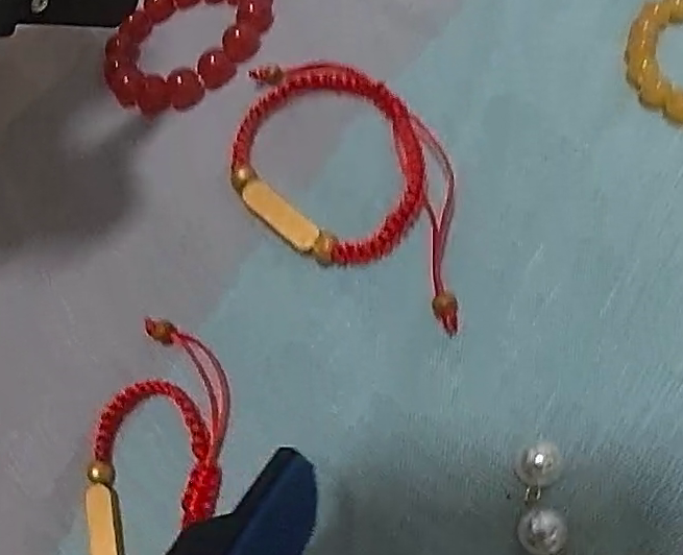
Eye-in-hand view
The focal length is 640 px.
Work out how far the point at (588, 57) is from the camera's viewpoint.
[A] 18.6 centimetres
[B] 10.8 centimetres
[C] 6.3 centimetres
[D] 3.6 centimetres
[A] 18.6 centimetres
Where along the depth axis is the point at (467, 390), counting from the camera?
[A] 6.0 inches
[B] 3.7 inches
[A] 6.0 inches
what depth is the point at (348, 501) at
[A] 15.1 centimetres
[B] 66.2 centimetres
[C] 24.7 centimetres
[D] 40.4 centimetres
[A] 15.1 centimetres
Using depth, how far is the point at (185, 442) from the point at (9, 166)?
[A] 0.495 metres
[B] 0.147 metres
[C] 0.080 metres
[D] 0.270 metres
[B] 0.147 metres
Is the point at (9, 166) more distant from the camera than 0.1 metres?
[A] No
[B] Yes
[B] Yes
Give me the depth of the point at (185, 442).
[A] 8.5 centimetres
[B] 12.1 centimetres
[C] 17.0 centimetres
[C] 17.0 centimetres
